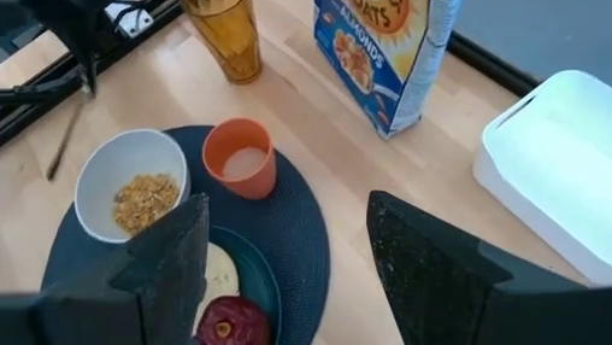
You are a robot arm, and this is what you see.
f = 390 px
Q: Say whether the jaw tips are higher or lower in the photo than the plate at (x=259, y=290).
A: In the photo, the jaw tips appear higher than the plate at (x=259, y=290).
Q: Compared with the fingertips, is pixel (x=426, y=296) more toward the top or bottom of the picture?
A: Pixel (x=426, y=296) is closer to the bottom edge than the fingertips.
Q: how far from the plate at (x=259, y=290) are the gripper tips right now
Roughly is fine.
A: The plate at (x=259, y=290) is 37 cm away.
